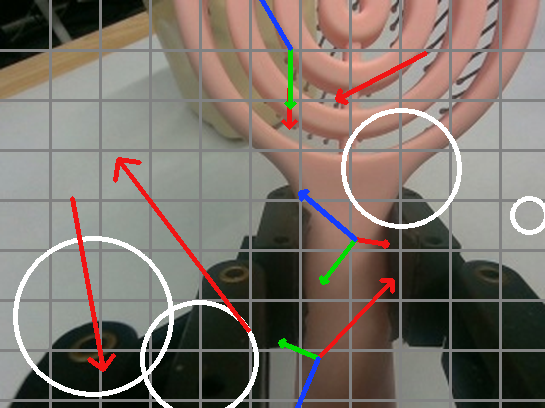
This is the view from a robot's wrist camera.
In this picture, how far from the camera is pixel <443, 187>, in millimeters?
215
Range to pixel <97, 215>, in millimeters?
240
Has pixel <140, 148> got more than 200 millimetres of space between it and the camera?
Yes
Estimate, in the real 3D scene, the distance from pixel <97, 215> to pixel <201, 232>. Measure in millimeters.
70
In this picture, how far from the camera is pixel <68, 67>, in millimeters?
365
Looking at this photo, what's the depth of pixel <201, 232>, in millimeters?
221
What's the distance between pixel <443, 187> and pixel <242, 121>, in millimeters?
177
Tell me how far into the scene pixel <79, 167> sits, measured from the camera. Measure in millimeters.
268
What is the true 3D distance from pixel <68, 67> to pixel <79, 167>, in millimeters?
153
